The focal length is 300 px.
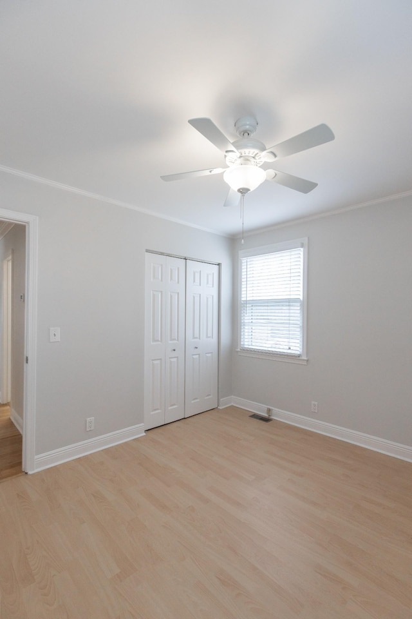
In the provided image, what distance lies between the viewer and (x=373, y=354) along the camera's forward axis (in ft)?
10.1

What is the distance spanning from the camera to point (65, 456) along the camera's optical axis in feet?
9.04

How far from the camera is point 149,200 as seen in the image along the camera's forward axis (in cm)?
308

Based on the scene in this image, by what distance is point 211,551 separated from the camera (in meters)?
1.74

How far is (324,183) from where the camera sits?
2.64 metres

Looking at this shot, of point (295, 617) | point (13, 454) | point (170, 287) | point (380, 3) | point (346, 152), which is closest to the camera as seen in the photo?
point (380, 3)

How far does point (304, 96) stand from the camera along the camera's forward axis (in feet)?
5.18

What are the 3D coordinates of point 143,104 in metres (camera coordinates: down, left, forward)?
(-1.15, 0.35, 1.66)

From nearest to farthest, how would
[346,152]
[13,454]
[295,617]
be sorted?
[295,617] < [346,152] < [13,454]

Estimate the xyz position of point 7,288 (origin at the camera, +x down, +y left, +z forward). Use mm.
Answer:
(-306, 2907, 4320)

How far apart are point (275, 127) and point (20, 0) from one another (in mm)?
1348

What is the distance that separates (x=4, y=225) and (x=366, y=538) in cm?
458

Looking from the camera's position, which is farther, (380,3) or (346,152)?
(346,152)

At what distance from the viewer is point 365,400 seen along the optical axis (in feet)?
10.2

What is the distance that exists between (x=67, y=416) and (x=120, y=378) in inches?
24.4

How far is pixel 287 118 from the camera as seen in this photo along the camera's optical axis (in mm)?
1766

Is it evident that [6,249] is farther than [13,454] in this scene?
Yes

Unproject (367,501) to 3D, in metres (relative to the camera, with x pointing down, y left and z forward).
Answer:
(1.44, -1.21, 2.21)

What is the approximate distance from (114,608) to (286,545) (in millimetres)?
1005

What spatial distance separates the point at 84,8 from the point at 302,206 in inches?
102

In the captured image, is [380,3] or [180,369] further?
[180,369]

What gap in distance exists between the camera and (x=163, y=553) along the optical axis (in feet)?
5.65

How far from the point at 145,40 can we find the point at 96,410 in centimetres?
290
